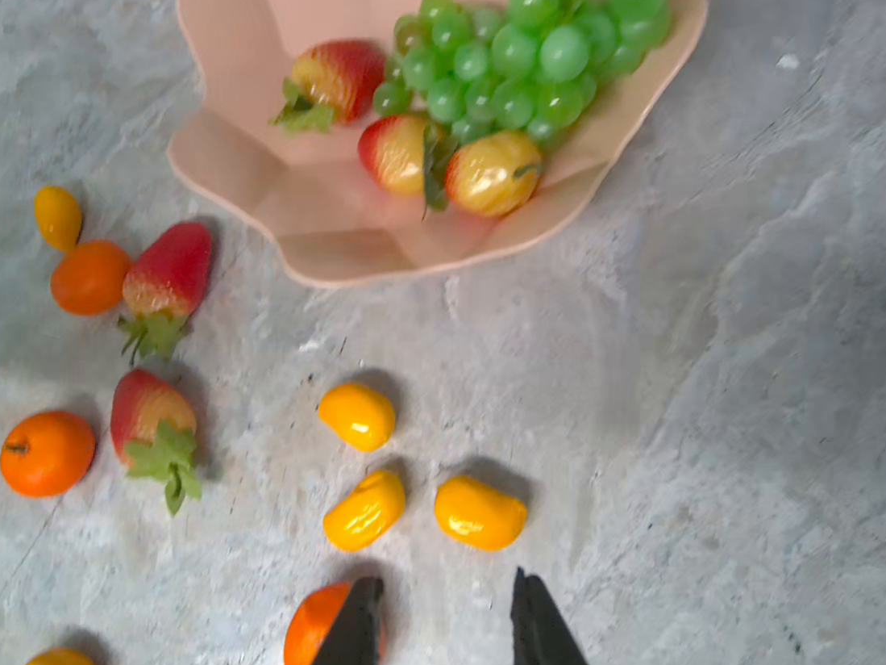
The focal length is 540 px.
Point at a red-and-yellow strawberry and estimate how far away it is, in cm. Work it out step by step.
Pixel: (391, 148)
Endpoints: (389, 190), (394, 116)
Span in the image = √((394 − 389)² + (190 − 116)²) = 74 px
Real span ≈ 3.4 cm
Depth = focal length × real span / span in the image = 540 × 3.4 / 74 = 24.8 cm
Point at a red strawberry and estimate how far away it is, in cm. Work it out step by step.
Pixel: (149, 416)
Endpoints: (114, 445), (195, 439)
Span in the image = √((195 − 114)² + (445 − 439)²) = 81 px
Real span ≈ 3.9 cm
Depth = focal length × real span / span in the image = 540 × 3.9 / 81 = 26.0 cm
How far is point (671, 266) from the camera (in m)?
0.256
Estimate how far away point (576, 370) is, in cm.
25.3
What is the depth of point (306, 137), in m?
0.307
